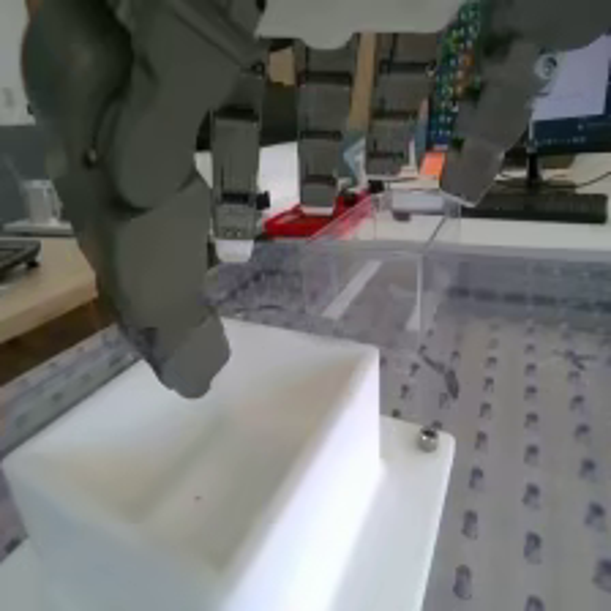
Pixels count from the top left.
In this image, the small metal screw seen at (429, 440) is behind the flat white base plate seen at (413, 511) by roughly 27 millimeters.
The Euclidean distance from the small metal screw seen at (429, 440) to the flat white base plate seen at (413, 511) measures 35 millimeters.
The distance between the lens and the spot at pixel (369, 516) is 164 millimeters.
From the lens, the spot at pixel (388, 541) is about 154 millimeters away.
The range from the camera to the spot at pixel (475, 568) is 150 millimeters.
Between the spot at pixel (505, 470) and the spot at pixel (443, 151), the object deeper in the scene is the spot at pixel (443, 151).
